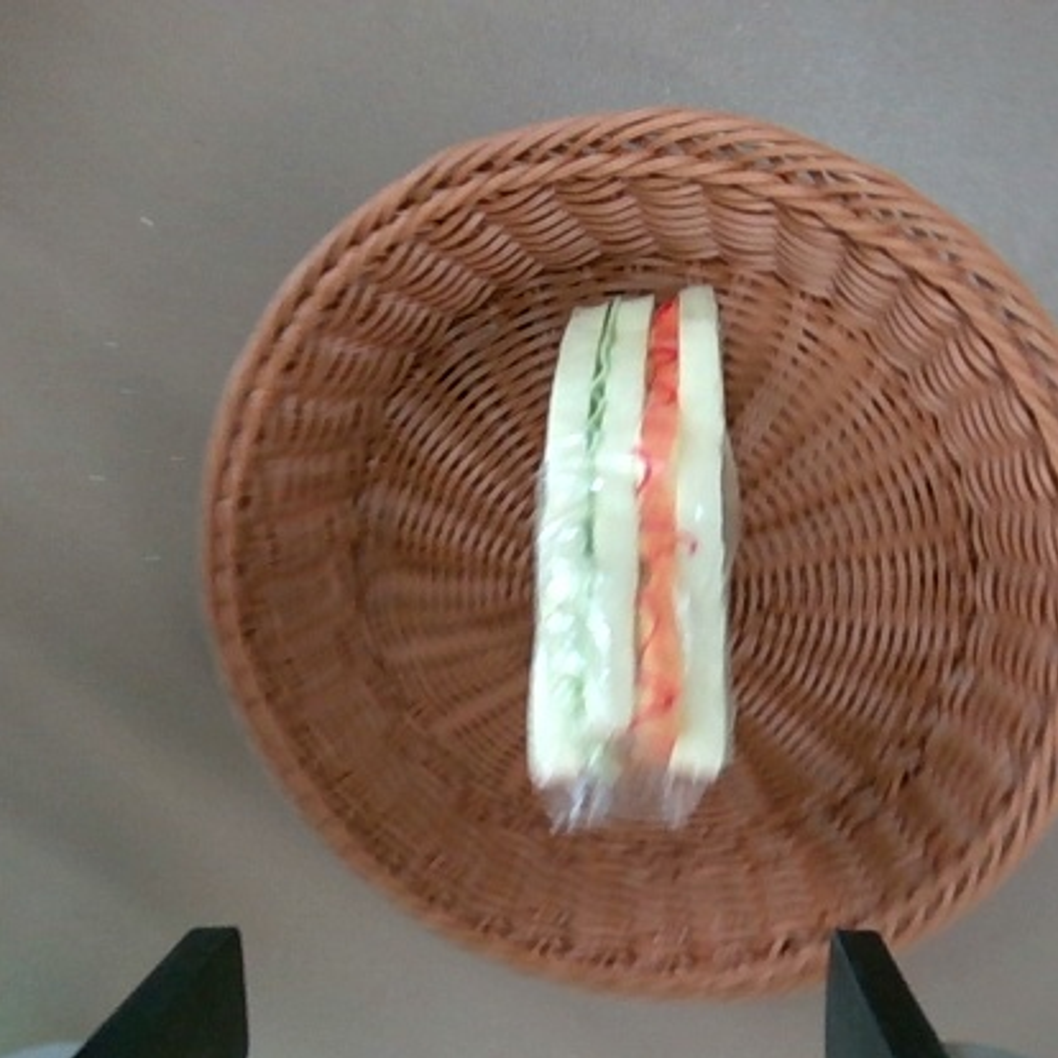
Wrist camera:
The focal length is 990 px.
**Please work out how wide the sandwich is. (Unit: meters)**
0.053

**Estimate depth: the round reddish-brown basket. (Unit: meters)**
0.330

